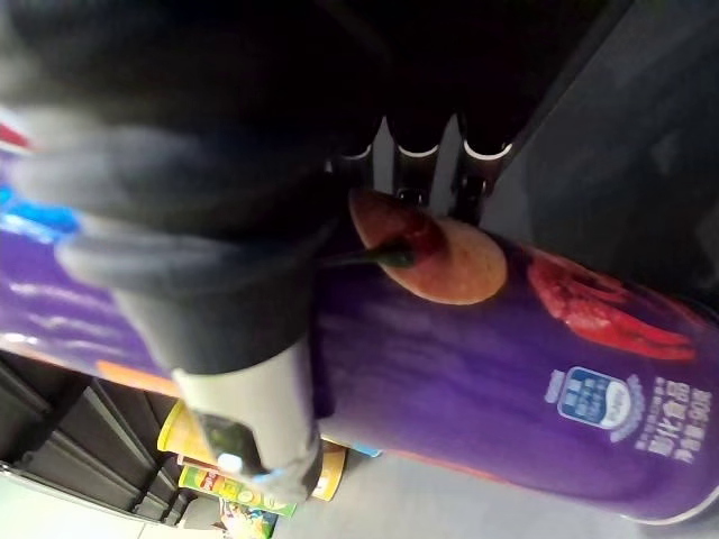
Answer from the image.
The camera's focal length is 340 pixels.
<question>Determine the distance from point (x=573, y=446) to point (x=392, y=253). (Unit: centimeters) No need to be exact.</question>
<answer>Roughly 6 centimeters.</answer>
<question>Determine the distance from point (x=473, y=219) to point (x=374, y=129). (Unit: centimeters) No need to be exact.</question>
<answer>Roughly 5 centimeters.</answer>
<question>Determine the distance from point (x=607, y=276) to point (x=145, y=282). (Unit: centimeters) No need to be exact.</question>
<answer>Roughly 11 centimeters.</answer>
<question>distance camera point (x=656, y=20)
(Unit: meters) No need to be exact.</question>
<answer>Roughly 0.13 meters.</answer>
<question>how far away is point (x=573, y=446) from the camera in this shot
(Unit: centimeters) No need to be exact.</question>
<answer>Roughly 8 centimeters.</answer>
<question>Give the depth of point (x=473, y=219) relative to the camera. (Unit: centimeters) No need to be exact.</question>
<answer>Roughly 12 centimeters.</answer>
